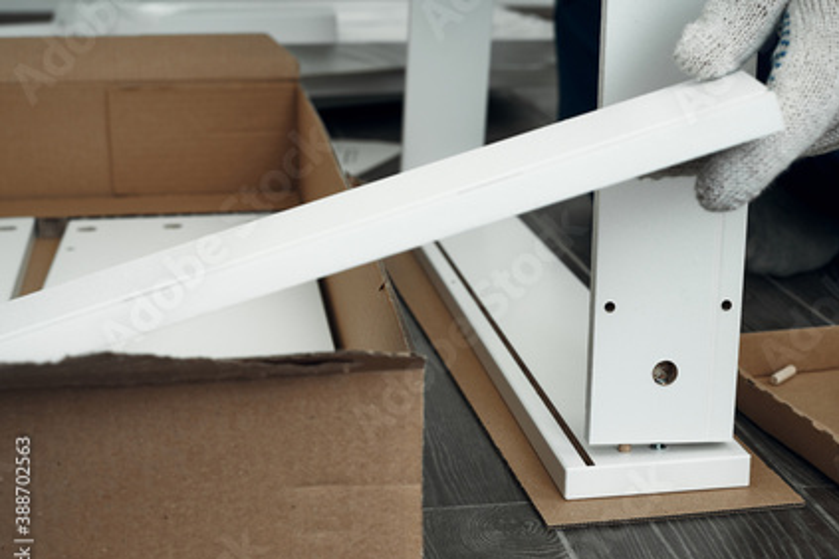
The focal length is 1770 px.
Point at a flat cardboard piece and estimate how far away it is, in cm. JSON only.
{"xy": [530, 460], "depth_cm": 132.0}
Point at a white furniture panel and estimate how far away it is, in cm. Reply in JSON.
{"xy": [209, 330], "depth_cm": 142.1}
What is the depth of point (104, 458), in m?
1.023
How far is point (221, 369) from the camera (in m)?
0.998
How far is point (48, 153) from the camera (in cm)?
164.8
